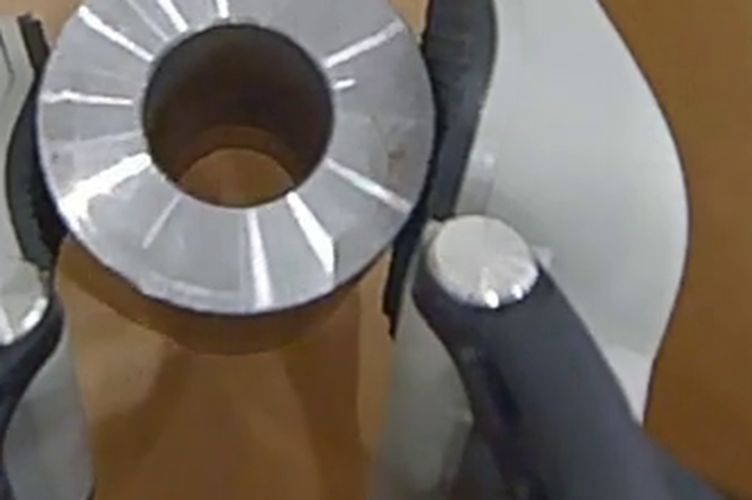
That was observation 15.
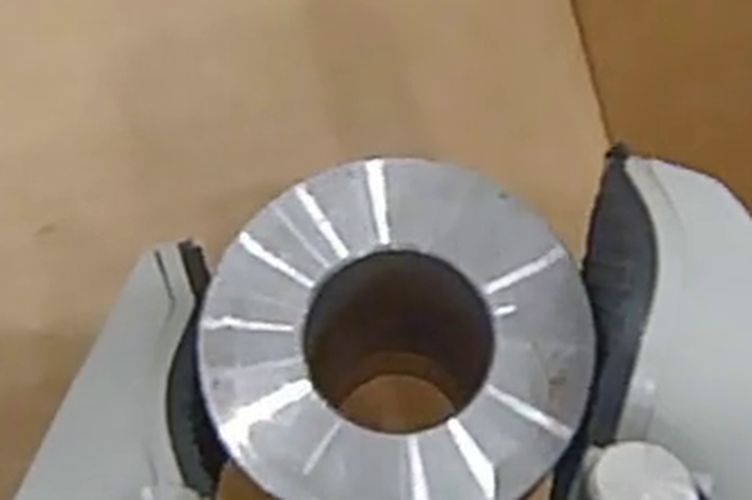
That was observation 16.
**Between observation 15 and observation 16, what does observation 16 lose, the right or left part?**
right

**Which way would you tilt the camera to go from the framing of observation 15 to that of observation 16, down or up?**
up

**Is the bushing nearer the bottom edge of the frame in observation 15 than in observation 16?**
no

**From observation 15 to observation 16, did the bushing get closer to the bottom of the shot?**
yes

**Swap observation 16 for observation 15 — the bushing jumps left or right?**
left

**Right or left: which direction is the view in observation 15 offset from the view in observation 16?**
right

